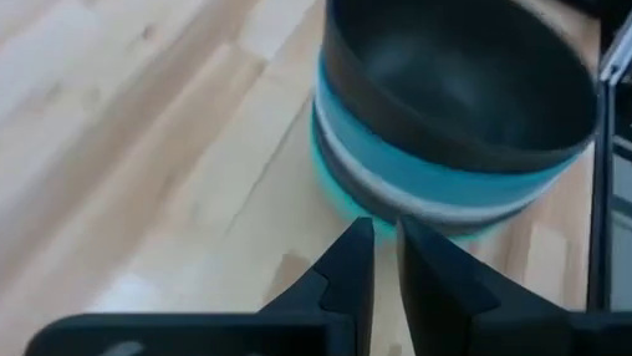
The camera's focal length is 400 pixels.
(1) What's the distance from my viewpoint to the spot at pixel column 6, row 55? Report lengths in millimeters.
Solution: approximately 316 mm
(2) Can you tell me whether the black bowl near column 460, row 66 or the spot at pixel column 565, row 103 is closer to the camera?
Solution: the spot at pixel column 565, row 103
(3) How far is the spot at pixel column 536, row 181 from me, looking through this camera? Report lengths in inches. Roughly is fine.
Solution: approximately 7 in
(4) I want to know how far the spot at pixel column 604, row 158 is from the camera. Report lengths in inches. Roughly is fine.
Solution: approximately 15 in
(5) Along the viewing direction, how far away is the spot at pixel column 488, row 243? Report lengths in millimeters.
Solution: approximately 316 mm
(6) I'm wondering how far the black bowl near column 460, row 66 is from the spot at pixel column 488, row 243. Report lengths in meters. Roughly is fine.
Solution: approximately 0.15 m
